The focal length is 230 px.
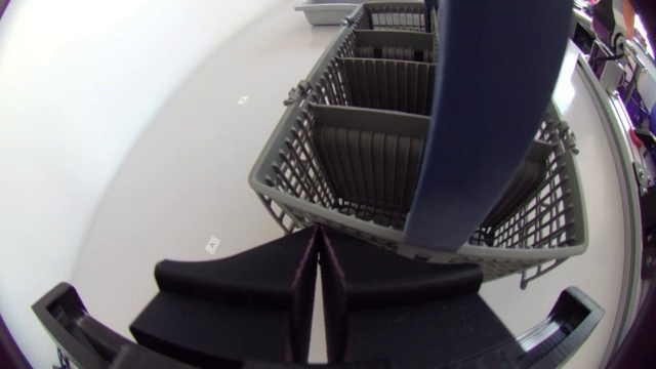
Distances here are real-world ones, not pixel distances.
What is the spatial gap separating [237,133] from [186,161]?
9.4 cm

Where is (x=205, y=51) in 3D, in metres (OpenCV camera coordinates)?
(-0.309, -0.317, 0.526)

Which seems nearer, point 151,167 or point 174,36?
point 151,167

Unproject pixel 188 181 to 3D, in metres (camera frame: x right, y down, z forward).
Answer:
(-0.179, 0.020, 0.284)

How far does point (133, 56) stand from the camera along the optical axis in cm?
35.3

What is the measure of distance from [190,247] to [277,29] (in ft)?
1.742

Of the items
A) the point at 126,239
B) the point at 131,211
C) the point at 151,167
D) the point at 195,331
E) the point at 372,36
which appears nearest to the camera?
the point at 195,331

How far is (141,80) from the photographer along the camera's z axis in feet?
1.287

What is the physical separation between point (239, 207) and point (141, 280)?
7.23 inches

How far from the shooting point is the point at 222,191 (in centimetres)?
25.7

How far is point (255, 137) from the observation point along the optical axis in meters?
0.292

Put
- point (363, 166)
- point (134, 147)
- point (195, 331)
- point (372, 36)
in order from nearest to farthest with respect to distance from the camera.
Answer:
point (195, 331)
point (363, 166)
point (372, 36)
point (134, 147)

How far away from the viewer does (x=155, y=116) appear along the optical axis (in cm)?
44.7

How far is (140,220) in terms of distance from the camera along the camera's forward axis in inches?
10.68

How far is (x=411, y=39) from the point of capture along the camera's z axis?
16.0cm

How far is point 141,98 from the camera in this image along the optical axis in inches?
16.00

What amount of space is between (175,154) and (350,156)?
12.30 inches

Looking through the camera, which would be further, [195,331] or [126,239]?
[126,239]

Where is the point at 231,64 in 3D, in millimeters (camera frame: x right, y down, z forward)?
(-196, -232, 460)

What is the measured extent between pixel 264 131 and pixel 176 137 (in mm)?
191

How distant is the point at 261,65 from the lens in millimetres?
409

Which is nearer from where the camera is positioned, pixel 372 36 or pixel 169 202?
pixel 372 36

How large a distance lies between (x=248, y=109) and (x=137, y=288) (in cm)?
31.1
